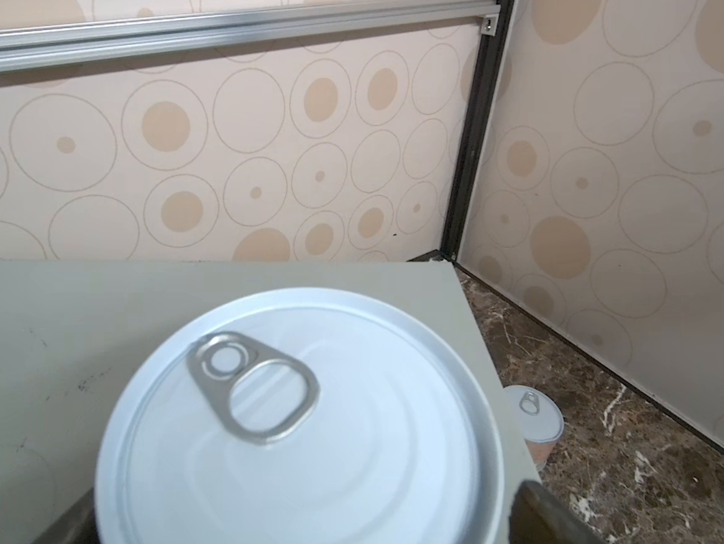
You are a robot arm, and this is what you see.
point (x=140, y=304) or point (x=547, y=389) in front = point (x=140, y=304)
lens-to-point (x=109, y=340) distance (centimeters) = 17.7
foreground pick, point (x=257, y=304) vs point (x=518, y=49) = point (x=257, y=304)
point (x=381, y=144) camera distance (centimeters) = 72.3
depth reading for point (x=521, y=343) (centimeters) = 70.6
